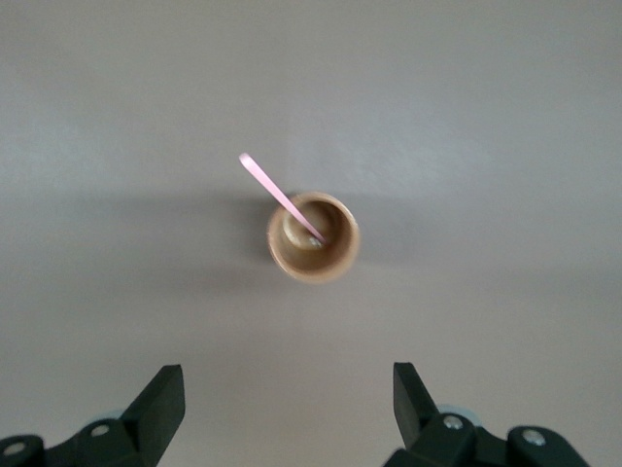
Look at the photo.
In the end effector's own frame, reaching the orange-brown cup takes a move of 12mm to the right, 0mm up and 254mm forward.
